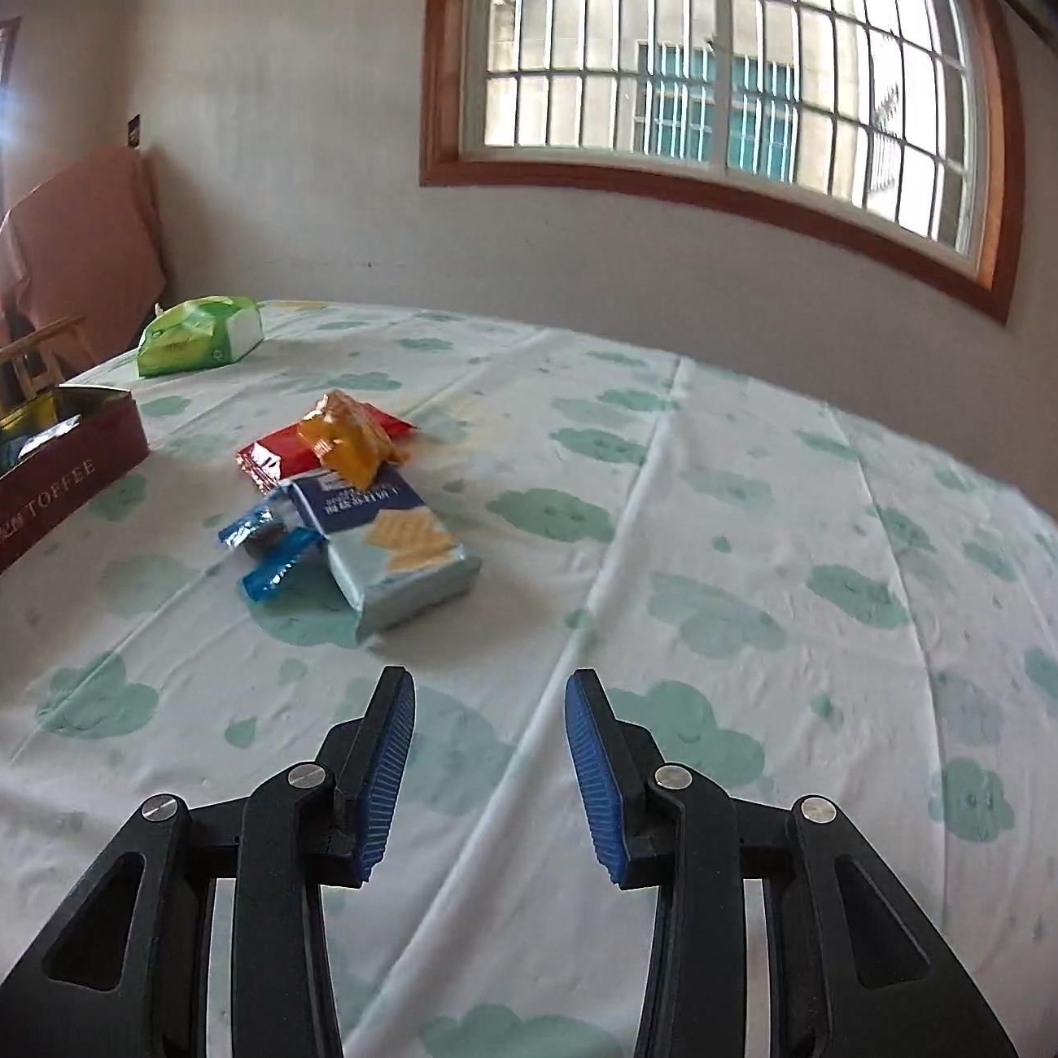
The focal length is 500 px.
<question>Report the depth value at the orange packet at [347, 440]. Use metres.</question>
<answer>It's about 0.248 metres away.</answer>
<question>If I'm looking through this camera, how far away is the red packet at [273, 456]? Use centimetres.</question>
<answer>It's about 28.0 centimetres away.</answer>
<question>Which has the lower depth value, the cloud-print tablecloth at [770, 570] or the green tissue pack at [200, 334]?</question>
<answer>The cloud-print tablecloth, I think.</answer>
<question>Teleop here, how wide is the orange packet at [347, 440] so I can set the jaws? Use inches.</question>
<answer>1.5 inches or so.</answer>
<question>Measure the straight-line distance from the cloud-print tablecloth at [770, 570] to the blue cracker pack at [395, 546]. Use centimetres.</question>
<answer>Close to 18.8 centimetres.</answer>
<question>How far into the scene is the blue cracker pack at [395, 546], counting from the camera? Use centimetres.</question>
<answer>I'd say 21.2 centimetres.</answer>
